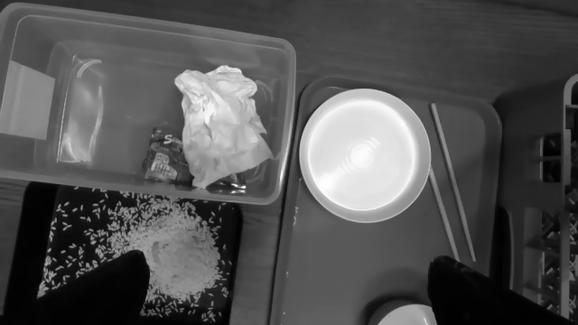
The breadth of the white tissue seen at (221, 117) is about 9.8 cm.
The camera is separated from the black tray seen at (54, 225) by 39.1 cm.
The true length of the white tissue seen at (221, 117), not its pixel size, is 13.8 cm.
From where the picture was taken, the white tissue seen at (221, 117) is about 37.4 cm away.
